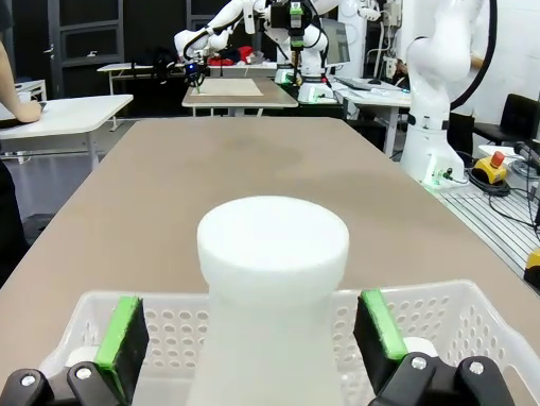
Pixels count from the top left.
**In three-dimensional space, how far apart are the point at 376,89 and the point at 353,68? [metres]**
1.19 meters.

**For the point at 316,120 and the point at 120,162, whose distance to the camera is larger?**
The point at 316,120.

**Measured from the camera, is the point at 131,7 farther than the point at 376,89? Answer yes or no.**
Yes.

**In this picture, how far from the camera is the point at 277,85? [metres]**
2.52 meters.

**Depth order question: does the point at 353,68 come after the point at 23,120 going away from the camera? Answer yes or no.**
Yes.

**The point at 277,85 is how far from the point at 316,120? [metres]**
1.55 meters.

